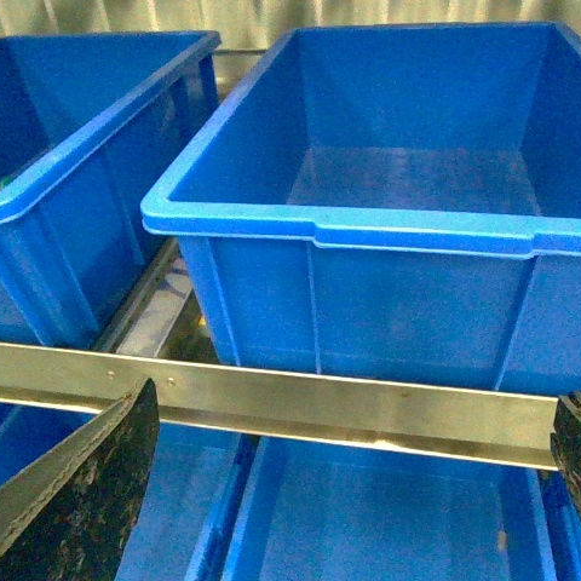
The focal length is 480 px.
Operator: Along the tool's pointing axis, how far past the tip is the blue bin @ (418, 254)? Tell me briefly.
Robot: 19.2 cm in the pointing direction.
Operator: Would you need to slide right to line up with the blue bin @ (418, 254)? Reply YES or NO.
Robot: YES.
